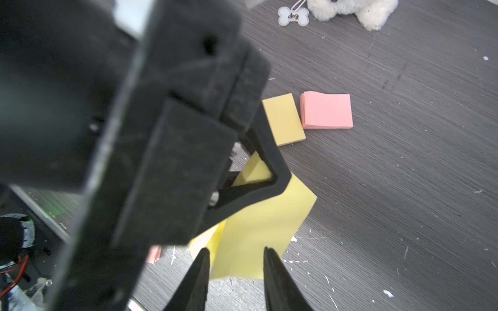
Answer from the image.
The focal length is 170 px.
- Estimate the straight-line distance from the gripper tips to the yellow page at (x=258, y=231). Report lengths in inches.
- ~1.3 inches
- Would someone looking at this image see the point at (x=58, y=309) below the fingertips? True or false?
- true
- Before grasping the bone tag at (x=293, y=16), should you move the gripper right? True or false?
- true
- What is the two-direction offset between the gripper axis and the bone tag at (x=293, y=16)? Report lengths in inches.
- 3.7 inches right and 6.3 inches up
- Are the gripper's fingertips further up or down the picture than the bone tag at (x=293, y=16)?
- down
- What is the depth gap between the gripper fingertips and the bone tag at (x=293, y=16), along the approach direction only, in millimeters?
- ~325 millimeters
